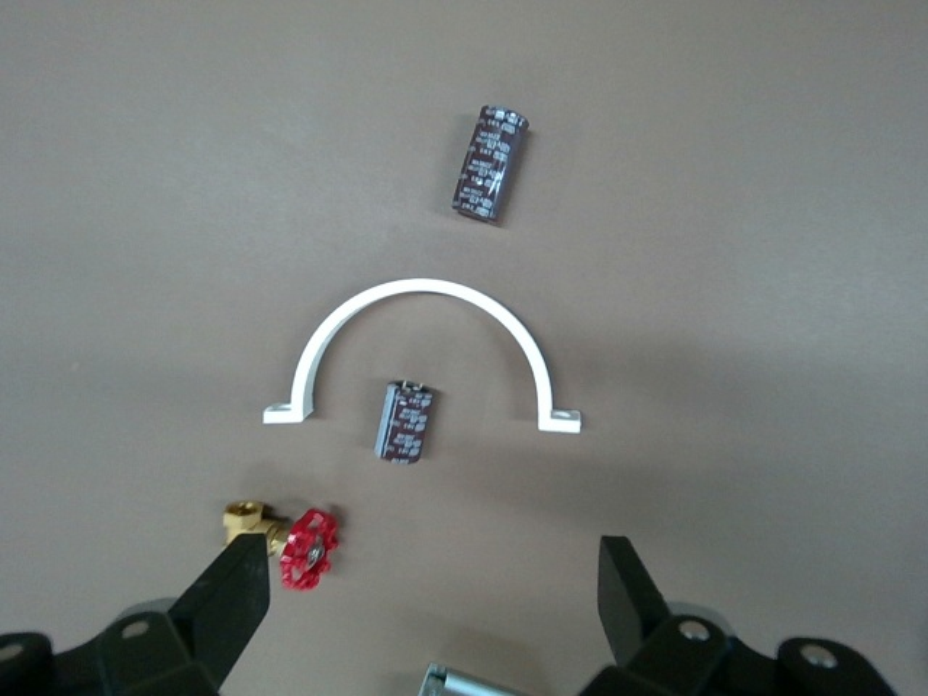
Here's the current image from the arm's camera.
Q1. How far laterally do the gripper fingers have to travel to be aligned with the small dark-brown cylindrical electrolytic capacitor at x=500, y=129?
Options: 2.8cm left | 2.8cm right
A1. 2.8cm right

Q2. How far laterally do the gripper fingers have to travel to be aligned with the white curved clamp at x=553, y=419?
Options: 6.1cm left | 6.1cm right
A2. 6.1cm right

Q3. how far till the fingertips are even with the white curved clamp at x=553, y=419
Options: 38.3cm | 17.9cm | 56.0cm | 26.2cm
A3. 17.9cm

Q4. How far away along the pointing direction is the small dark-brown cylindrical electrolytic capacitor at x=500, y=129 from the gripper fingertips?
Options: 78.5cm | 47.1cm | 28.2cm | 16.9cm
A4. 16.9cm

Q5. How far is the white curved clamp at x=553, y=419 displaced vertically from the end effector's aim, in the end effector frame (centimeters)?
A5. 0.7cm up

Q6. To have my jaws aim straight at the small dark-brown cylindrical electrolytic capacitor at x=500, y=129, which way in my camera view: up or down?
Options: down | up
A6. up

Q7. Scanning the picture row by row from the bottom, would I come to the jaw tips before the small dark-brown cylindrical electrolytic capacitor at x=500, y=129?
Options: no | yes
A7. yes

